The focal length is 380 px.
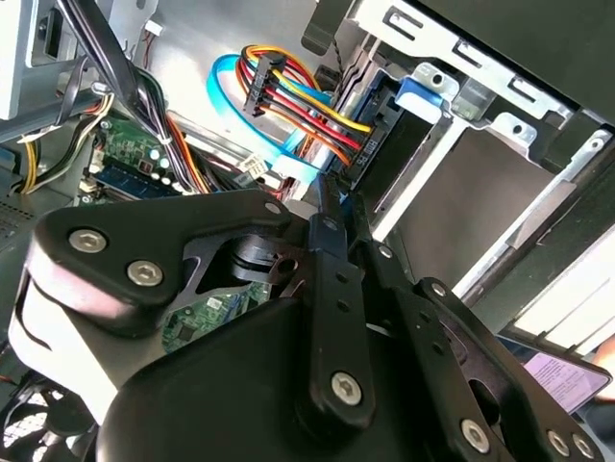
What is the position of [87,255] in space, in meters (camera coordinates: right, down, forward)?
(-0.040, 0.005, 0.069)

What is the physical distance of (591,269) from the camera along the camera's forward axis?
349 millimetres

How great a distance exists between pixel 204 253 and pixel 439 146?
10.1 cm

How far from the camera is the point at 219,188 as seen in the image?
10.04 inches

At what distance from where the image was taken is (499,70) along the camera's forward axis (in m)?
0.120

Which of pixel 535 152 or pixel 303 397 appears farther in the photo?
pixel 535 152

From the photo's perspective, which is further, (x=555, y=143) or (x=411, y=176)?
(x=411, y=176)

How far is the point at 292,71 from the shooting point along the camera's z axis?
6.89 inches

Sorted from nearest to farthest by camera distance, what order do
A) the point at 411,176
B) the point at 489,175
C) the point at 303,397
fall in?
the point at 303,397 < the point at 411,176 < the point at 489,175

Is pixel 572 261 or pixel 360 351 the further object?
pixel 572 261

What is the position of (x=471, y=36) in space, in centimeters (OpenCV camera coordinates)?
(5.1, -5.9, 11.6)

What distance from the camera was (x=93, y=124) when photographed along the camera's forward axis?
0.930 feet

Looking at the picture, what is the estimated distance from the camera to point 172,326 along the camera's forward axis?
1.291 ft

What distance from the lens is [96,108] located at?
0.267 metres

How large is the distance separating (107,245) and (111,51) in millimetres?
138

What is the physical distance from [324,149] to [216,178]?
11.9 centimetres

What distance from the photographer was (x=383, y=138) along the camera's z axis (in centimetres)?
14.2

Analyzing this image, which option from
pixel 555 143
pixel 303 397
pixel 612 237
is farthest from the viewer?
pixel 612 237

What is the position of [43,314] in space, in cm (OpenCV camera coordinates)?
(-5.0, 1.6, 7.2)

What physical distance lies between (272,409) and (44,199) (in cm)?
34.2

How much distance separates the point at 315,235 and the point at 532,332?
1.235 feet

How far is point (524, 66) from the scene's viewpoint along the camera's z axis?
11.6 centimetres

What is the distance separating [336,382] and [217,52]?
27.5cm
